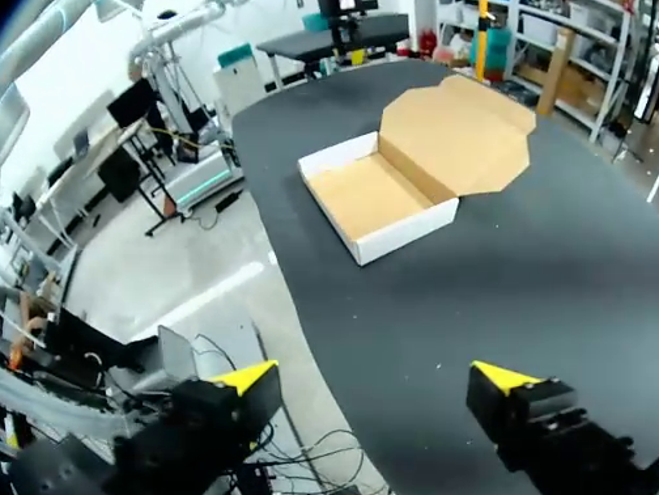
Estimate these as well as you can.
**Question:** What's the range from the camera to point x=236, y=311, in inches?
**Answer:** around 48.4in

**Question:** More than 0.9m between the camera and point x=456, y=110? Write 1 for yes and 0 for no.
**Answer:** 0

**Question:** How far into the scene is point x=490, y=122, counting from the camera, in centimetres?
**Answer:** around 31.1cm

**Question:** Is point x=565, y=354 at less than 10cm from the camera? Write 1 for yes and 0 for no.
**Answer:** 0

